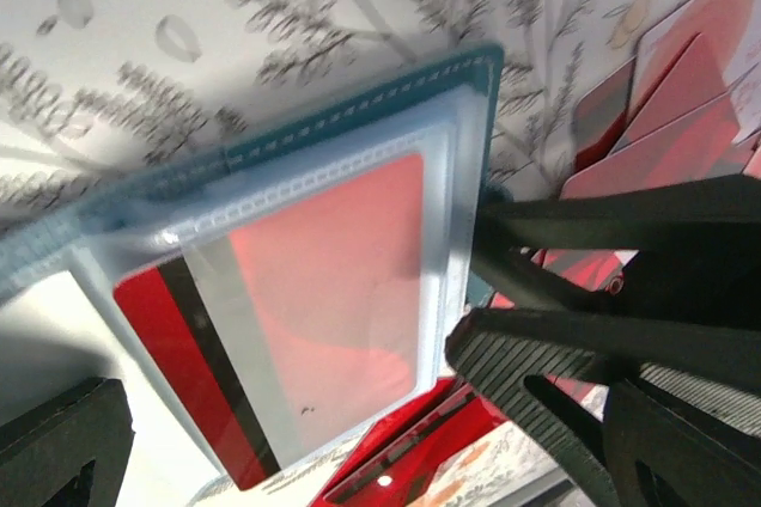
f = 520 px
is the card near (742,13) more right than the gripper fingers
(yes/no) Yes.
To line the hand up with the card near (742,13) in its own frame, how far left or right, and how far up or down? 11.6cm right, then 6.2cm up.
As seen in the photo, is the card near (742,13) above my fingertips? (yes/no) Yes.
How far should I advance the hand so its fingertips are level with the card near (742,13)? About 10.1cm.
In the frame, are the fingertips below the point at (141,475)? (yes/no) No.
